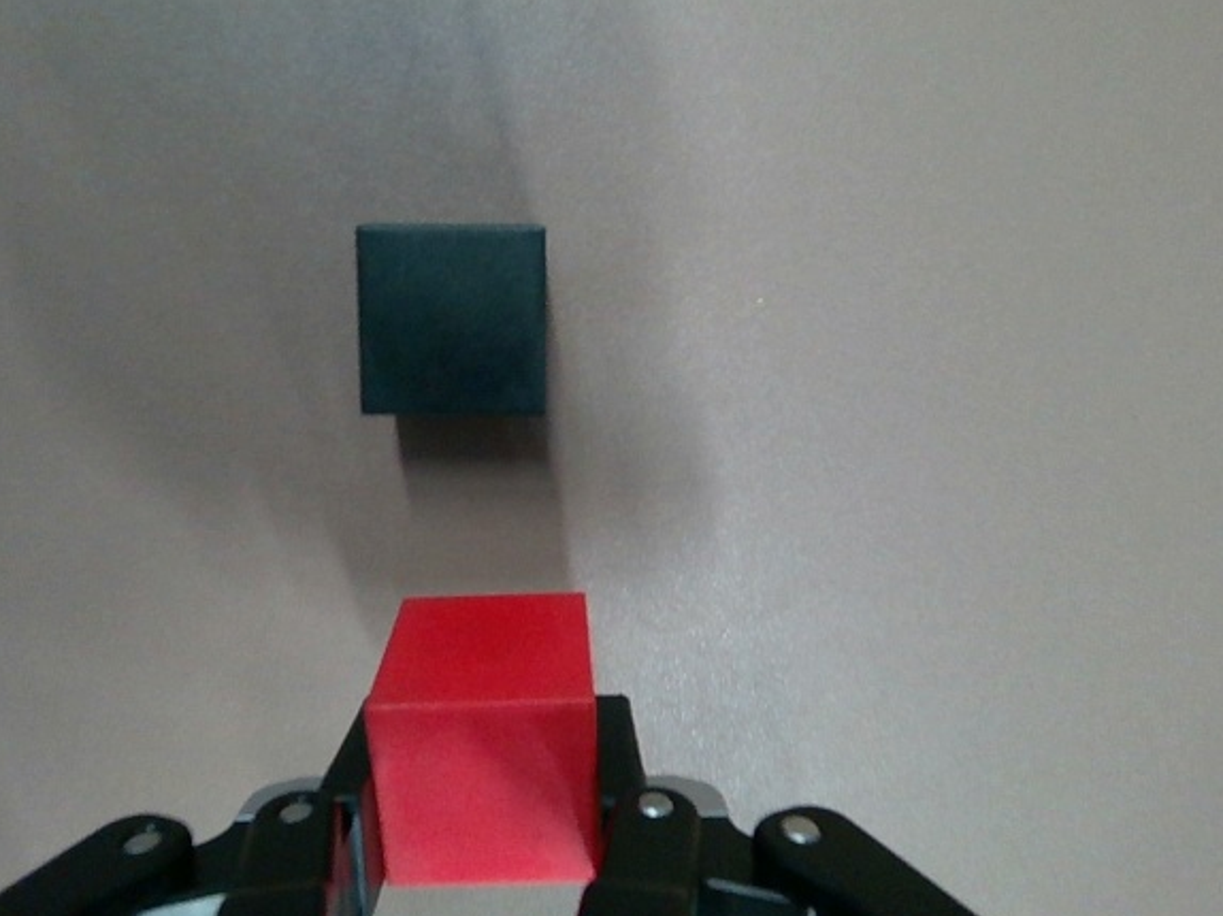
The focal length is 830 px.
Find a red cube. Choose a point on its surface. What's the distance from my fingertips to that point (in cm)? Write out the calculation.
Where the fingertips would meet: at (496, 738), depth: about 16.4 cm
Red cube: at (484, 744), depth: about 12.3 cm
Ahead = object depth - fingertip depth = 12.3 - 16.4 = -4.1 cm
Right of the fingertips: about 0.1 cm
Down from the fingertips: about -1.4 cm
Distance = sqrt(ahead^2 + right^2 + down^2) = sqrt((-4.1)^2 + 0.1^2 + (-1.4)^2) = 4.3 cm
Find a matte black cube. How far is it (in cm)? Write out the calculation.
Position in the image: (454, 320)
Edges: (451, 224), (451, 416)
Apparent size = 416 - 224 = 192 px
True size: about 3.5 cm
Distance = focal length * true size / apparent size = 830 * 3.5 / 192 = 15.1 cm
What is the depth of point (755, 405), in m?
0.188
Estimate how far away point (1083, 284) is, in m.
0.185
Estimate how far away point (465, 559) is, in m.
0.192
